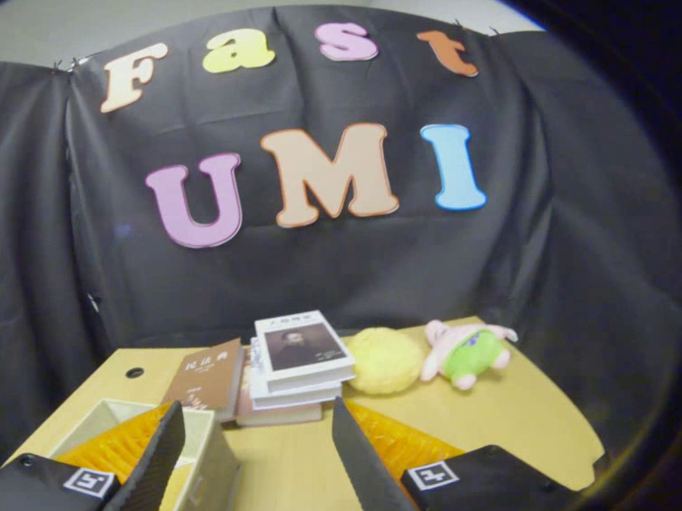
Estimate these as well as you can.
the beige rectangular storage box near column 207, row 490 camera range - 20.4 centimeters
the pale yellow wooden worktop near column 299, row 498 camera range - 29.0 centimeters
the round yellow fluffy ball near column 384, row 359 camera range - 54.0 centimeters
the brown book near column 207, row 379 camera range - 50.6 centimeters
